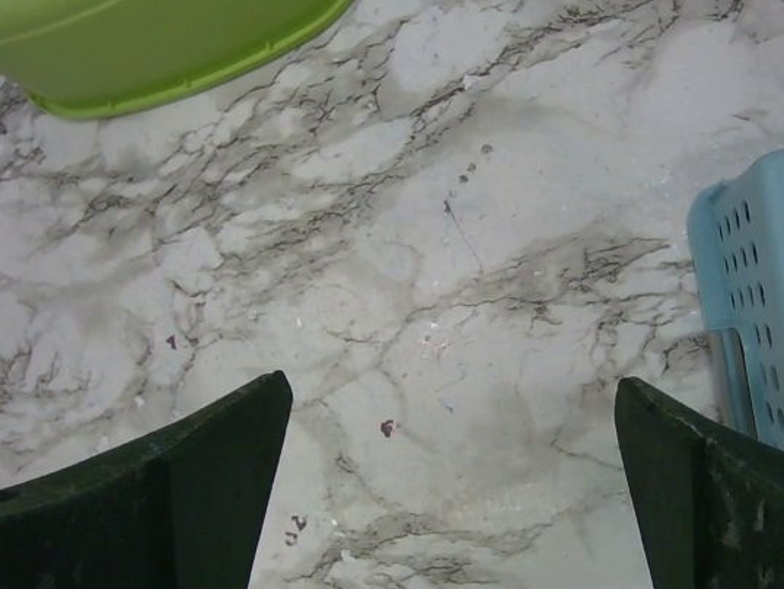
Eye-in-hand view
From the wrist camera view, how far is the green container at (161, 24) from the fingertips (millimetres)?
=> 277 millimetres.
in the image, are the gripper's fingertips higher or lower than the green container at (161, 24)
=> Lower.
